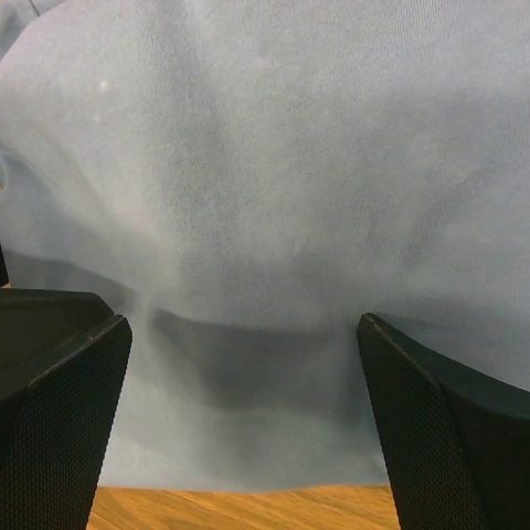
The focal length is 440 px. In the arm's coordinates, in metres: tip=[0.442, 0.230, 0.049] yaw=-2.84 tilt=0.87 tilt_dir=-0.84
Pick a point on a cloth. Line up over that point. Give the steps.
Cloth: pixel (260, 173)
Where the gripper would land: (255, 318)
Error right in the image ~ 0.001 m
Error up in the image ~ 0.052 m
Image right, in the arm's axes = (cos(yaw), sin(yaw)) = (cos(-2.84), sin(-2.84)) = (-0.955, -0.297)
Image up, in the arm's axes = (-sin(yaw), cos(yaw)) = (0.297, -0.955)
Move = error right * image right + error up * image up = 0.001 * (-0.955, -0.297) + 0.052 * (0.297, -0.955) = (0.014, -0.050) m
Goal = tip + move = (0.442, 0.230) + (0.014, -0.050) = (0.456, 0.180) m
Length of the move = sqrt(0.014**2 + (-0.050)**2) = 0.052 m
Already lined up (within 0.02 m)? 0.052 >= 0.02, so no
